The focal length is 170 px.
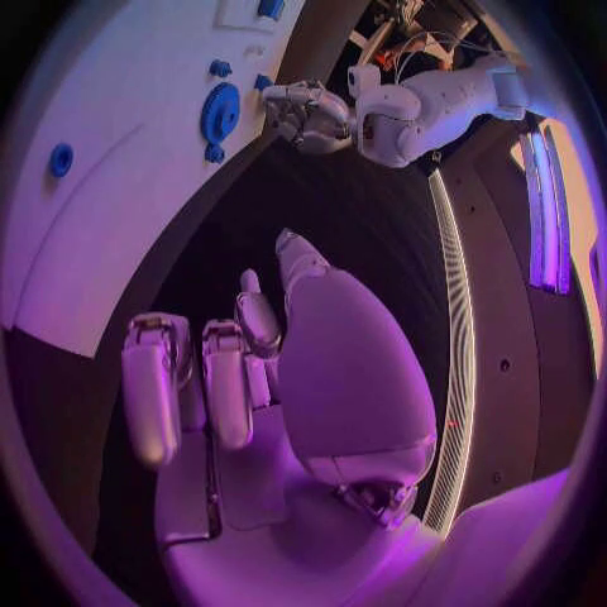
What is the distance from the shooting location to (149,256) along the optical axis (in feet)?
0.541

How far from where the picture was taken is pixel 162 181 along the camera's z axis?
12.1 centimetres

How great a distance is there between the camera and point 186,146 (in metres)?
0.125

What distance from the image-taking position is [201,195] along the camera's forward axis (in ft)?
0.761

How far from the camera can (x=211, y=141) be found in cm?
14.6

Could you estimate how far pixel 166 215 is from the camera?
0.154 meters

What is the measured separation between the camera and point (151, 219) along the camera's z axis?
13.1 centimetres
